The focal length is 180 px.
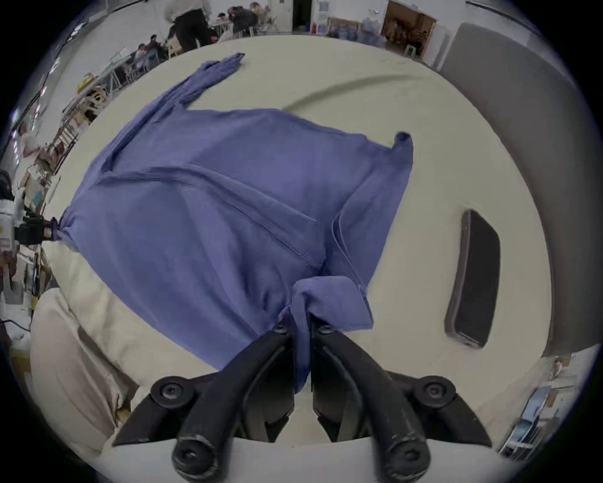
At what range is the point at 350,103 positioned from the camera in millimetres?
220

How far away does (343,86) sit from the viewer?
0.237m

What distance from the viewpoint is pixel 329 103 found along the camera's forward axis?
0.217 metres

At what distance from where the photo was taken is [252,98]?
219mm

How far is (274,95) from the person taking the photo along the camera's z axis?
220mm

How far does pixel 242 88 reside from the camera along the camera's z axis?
22.9 centimetres

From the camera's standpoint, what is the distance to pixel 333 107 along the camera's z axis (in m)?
0.216

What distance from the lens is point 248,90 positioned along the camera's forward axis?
227 millimetres
